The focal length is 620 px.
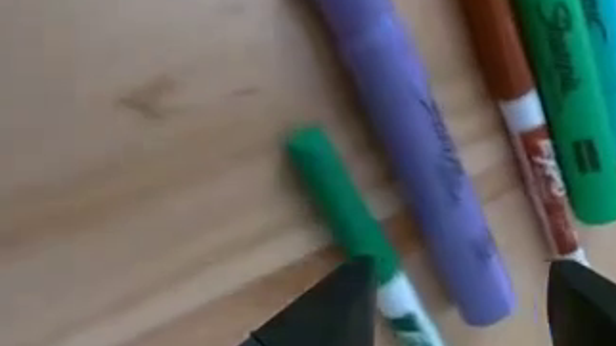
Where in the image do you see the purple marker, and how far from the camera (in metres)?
(402, 138), 0.157 metres

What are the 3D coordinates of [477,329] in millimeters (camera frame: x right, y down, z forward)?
(55, 51, 195)

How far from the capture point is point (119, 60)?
0.137m

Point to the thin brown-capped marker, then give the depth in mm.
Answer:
(511, 92), 173 mm

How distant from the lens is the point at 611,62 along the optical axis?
177mm

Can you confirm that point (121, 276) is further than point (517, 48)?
No

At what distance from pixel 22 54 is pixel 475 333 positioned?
0.483ft

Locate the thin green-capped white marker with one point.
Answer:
(381, 293)

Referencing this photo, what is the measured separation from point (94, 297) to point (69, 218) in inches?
0.74

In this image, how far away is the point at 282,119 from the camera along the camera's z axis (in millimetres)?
155

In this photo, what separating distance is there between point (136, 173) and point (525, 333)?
0.459 ft

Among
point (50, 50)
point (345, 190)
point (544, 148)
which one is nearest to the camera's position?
point (50, 50)

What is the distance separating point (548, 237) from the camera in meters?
0.198

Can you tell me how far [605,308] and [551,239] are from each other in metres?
0.125

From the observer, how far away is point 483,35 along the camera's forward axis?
16.9 cm

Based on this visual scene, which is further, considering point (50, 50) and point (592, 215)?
point (592, 215)

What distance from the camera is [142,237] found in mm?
146

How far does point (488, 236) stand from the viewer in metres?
0.172

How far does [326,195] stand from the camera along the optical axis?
0.157m

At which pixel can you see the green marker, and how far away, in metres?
(551, 25), 0.166 metres

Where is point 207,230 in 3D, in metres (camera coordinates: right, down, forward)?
(-0.023, 0.014, 0.152)
